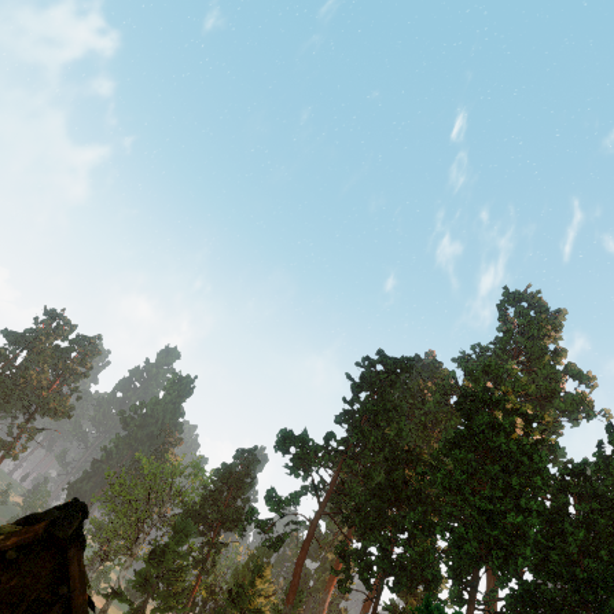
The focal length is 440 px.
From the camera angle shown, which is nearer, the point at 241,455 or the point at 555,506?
the point at 555,506

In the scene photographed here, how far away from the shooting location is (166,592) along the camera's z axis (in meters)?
42.7

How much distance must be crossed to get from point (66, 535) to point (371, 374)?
139ft

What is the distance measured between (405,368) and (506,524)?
21.2 metres

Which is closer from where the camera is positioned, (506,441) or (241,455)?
(506,441)

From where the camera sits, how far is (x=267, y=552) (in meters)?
59.7

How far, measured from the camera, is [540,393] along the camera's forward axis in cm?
5673

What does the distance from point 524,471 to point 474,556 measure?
25.1ft

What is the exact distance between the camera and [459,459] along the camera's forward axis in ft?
104

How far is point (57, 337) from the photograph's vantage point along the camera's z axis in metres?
74.0

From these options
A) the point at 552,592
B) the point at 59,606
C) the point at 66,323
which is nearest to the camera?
the point at 59,606

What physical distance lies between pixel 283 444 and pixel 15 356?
53.0 metres

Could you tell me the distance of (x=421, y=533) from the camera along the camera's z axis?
29.4m

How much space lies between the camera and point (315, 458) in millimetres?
41996

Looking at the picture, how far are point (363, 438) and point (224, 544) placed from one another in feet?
88.9

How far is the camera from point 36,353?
72213mm

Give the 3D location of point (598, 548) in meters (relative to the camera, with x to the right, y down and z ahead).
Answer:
(18.71, 15.68, 27.01)

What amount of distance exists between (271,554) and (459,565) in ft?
129

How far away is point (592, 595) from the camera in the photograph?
24.0 m

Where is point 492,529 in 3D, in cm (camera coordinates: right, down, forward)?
(1143, 1385, 2595)

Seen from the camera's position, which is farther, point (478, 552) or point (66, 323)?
point (66, 323)

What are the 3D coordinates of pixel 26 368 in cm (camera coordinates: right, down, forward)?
(-4427, 1026, 6852)

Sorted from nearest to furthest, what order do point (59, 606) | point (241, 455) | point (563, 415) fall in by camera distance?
1. point (59, 606)
2. point (563, 415)
3. point (241, 455)
